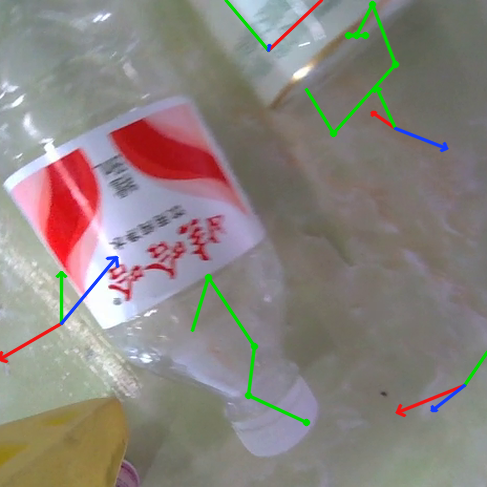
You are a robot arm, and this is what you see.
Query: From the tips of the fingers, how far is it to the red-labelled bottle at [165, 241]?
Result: My estimate: 59 mm.
